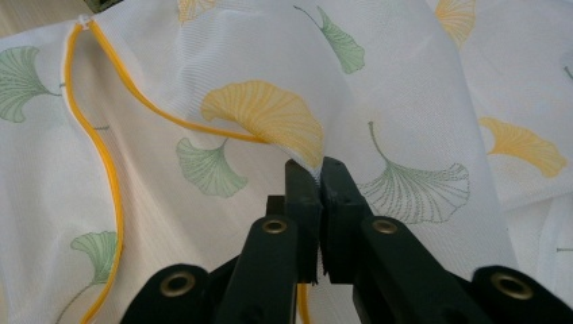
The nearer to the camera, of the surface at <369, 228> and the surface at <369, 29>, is the surface at <369, 228>.
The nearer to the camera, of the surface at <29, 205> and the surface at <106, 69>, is the surface at <29, 205>.
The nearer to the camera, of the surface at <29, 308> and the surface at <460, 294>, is the surface at <460, 294>.
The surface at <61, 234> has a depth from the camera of 0.175 m.
